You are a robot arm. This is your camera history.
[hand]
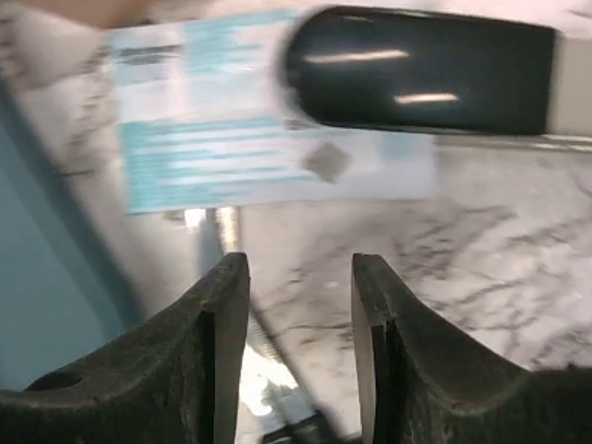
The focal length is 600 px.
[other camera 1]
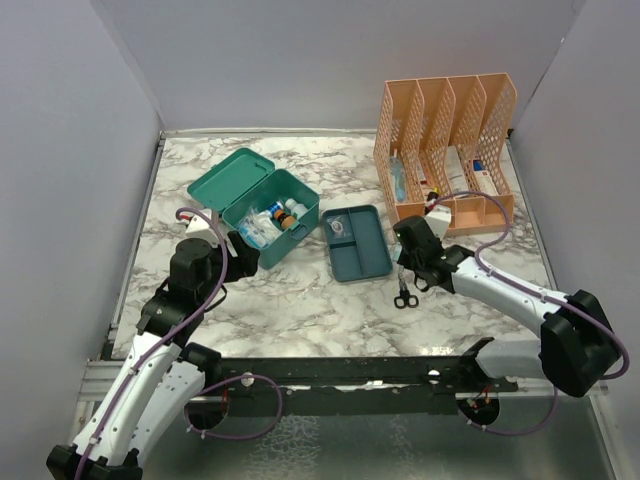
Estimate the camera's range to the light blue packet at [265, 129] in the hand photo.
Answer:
About 180 mm.
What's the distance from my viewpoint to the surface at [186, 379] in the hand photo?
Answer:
About 84 mm.
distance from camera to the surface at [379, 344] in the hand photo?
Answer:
About 94 mm.
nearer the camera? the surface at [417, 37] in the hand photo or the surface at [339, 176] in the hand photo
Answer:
The surface at [417, 37] in the hand photo.
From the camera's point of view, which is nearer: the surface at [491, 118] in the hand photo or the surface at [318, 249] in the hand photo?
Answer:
The surface at [491, 118] in the hand photo.
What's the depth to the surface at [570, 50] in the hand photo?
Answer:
About 132 mm.
